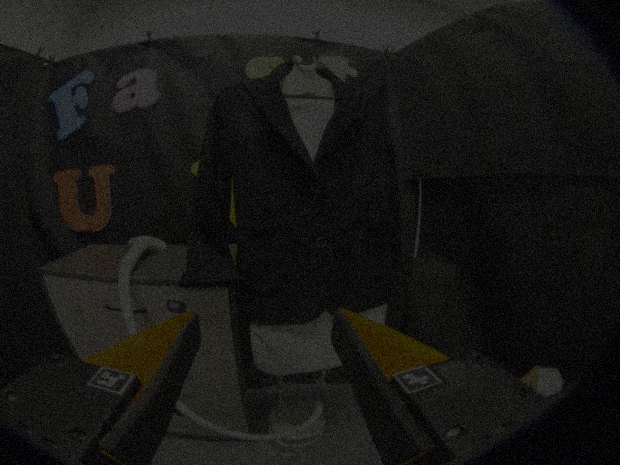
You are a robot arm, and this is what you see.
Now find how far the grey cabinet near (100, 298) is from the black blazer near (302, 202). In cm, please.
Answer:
I get 53.0 cm.
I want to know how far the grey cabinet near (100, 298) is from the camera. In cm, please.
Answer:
Close to 43.5 cm.
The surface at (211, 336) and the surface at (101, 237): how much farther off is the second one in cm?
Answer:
The gap is 24.6 cm.
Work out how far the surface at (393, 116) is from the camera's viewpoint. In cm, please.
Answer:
It's about 109.9 cm away.
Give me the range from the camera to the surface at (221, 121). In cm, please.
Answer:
Somewhere near 49.7 cm.
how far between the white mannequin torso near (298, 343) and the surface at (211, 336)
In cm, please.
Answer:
Best guess: 20.3 cm.
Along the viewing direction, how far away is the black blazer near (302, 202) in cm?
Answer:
It's 52.1 cm away.
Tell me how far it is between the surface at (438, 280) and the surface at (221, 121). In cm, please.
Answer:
Around 112.5 cm, point to point.
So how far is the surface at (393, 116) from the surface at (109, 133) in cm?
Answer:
~126.5 cm
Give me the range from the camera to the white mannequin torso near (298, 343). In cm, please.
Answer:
Close to 53.8 cm.
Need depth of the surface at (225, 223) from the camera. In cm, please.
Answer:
I'd estimate 54.8 cm.
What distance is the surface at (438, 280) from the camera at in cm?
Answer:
Roughly 108.8 cm.
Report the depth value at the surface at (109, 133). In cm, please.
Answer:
Depth: 70.9 cm.
